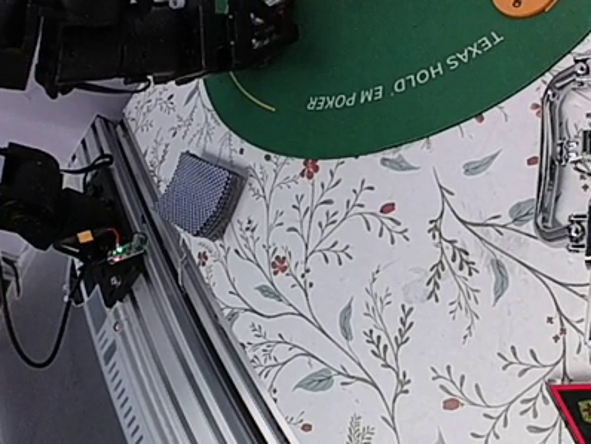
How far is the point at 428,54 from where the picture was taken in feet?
1.12

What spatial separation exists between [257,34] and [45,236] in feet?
0.96

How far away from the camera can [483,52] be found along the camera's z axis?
31.2 cm

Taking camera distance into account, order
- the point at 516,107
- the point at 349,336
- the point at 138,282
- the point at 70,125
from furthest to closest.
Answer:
the point at 70,125, the point at 138,282, the point at 349,336, the point at 516,107

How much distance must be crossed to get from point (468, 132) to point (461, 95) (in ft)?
0.09

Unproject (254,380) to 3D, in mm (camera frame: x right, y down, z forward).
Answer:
(-31, 116, 359)

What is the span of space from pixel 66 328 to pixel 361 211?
0.43 metres

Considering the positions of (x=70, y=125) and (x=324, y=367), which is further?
(x=70, y=125)

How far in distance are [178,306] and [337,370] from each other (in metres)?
0.18

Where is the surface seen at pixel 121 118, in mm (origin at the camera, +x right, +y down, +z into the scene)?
(-264, -155, 722)

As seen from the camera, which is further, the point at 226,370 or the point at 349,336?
the point at 226,370

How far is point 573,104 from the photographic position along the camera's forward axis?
261 millimetres

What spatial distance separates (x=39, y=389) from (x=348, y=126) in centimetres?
53.1

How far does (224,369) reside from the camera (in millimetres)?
384

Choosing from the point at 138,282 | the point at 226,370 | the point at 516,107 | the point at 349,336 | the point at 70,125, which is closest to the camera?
the point at 516,107

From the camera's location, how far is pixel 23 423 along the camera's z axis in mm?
611

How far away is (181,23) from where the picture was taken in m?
0.37

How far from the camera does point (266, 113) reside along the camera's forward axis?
1.431ft

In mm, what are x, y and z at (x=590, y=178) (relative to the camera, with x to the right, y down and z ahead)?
(161, -24, 244)

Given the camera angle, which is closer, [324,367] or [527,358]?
[527,358]

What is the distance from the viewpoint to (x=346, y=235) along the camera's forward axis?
345 mm

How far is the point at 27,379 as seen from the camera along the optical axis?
0.63 m

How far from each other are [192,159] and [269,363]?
199mm
